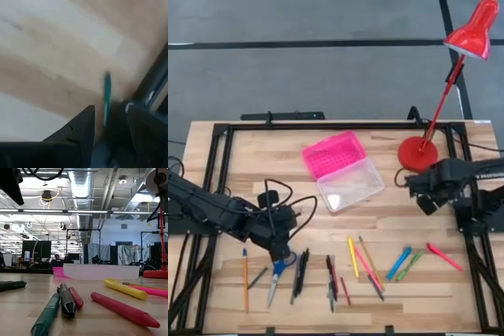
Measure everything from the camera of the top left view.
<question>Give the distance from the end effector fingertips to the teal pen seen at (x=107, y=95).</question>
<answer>That's about 3.3 inches.</answer>
